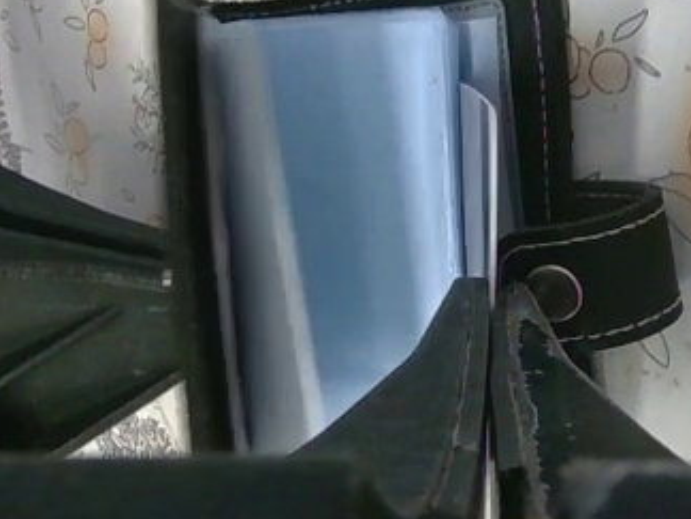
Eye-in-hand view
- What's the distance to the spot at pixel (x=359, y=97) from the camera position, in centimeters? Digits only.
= 17.2
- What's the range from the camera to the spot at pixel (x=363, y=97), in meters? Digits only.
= 0.172
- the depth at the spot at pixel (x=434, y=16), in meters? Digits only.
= 0.164
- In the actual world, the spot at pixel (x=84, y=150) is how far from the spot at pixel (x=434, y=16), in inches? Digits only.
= 6.0
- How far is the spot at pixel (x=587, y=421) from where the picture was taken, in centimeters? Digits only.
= 8.7
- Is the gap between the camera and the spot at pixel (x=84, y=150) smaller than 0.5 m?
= yes
